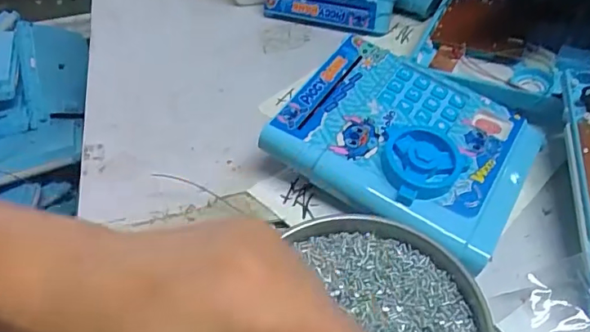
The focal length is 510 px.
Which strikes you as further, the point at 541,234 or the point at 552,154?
the point at 552,154

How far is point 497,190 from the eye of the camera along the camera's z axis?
12.77 inches

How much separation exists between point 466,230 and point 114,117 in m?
0.394

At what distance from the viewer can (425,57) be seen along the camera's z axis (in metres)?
0.428

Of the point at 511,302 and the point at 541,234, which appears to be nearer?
the point at 511,302

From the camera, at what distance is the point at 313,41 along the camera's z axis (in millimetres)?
495

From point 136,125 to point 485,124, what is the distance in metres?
0.374

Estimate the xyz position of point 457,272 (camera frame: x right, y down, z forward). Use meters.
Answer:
(0.095, 0.062, 0.297)

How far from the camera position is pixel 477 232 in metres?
0.308

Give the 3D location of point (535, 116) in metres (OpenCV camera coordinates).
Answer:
(0.178, -0.037, 0.376)

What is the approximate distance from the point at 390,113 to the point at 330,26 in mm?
180

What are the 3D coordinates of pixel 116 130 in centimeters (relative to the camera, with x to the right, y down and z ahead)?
(-19.9, -4.0, 56.7)

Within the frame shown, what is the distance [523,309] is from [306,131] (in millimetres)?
170

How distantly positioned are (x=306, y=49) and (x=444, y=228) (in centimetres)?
25.4

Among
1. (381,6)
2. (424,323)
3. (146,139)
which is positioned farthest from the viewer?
(146,139)

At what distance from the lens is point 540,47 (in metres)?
0.415

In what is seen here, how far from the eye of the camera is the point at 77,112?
816mm

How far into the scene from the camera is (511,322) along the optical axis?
291mm

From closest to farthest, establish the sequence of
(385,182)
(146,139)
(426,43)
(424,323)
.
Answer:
(424,323) < (385,182) < (426,43) < (146,139)

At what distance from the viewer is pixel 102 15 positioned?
54.0 cm

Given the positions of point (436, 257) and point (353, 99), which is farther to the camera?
point (353, 99)

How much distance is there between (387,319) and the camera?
286 mm

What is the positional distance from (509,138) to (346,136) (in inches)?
4.57
